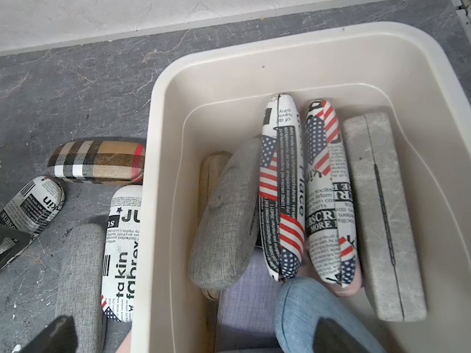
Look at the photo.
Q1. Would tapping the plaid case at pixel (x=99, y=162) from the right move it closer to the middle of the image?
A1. No.

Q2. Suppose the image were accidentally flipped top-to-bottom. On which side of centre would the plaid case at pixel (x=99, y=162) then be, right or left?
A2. Left.

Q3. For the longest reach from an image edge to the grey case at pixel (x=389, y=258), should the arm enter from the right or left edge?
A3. Left.

